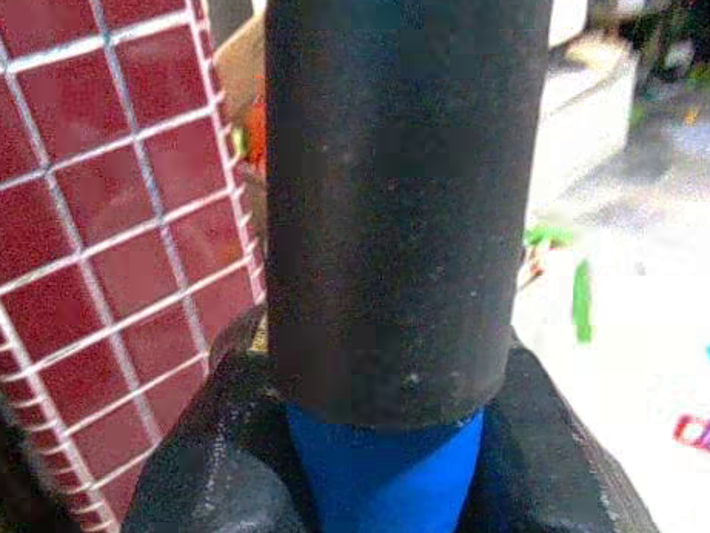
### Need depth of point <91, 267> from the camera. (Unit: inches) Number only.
13.2

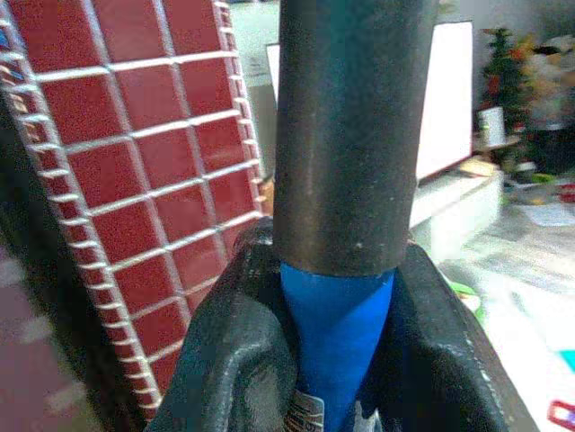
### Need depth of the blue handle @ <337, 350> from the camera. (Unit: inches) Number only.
2.4

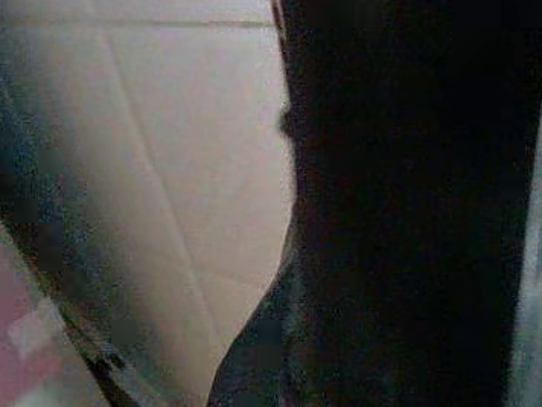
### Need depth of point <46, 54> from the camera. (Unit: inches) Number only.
23.2

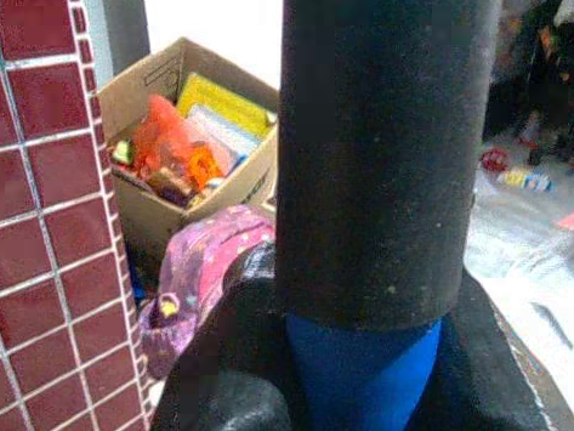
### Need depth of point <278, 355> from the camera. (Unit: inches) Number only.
2.4

